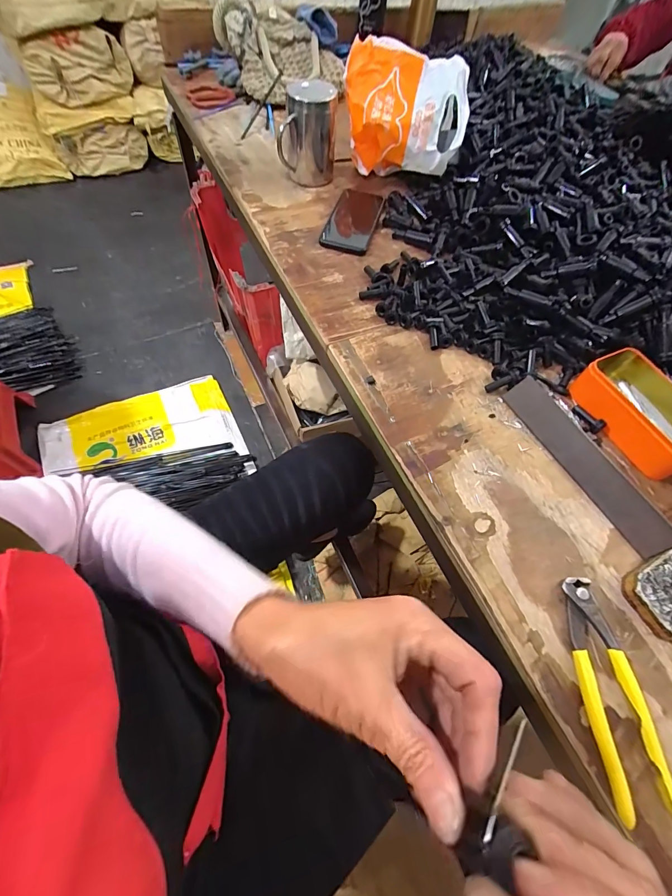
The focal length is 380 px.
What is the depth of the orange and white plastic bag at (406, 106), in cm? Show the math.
Edges: (382, 36), (382, 176)
True size ≈ 22.9 cm
Size in the image = 176 − 36 = 140 px
Depth = focal length × true size / size in the image = 380 × 22.9 / 140 = 62.2 cm
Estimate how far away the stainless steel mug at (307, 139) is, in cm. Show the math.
Edges: (310, 79), (303, 187)
True size ≈ 17.6 cm
Size in the image = √((310 − 303)² + (187 − 79)²) = 108 px
Depth = focal length × true size / size in the image = 380 × 17.6 / 108 = 61.9 cm
